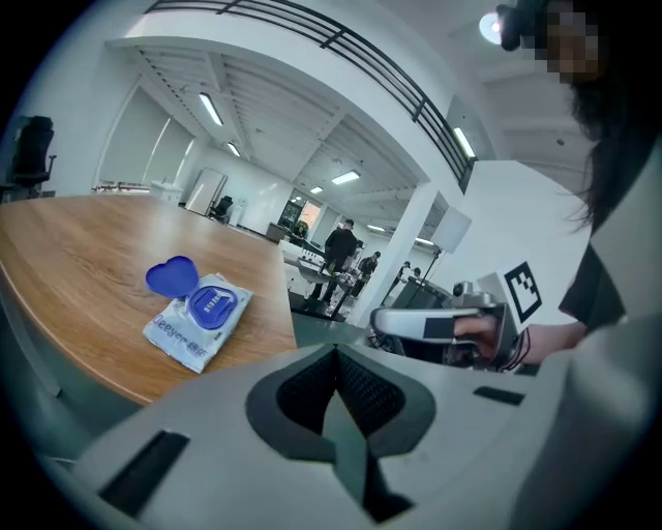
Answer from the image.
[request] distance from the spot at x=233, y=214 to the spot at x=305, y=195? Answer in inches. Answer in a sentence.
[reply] Measured point to point, the spot at x=233, y=214 and the spot at x=305, y=195 are 105.3 inches apart.
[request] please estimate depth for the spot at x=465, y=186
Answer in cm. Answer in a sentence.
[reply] The spot at x=465, y=186 sits 224.1 centimetres from the camera.
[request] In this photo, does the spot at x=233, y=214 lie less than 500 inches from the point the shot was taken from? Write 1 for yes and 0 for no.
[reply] 1
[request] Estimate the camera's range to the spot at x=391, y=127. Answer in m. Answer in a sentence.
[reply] In this image, the depth of the spot at x=391, y=127 is roughly 1.390 metres.
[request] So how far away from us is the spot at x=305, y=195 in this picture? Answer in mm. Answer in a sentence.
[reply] In this image, the depth of the spot at x=305, y=195 is roughly 4879 millimetres.
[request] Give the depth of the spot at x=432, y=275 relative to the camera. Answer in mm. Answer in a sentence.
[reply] The estimated depth of the spot at x=432, y=275 from the camera is 2329 millimetres.
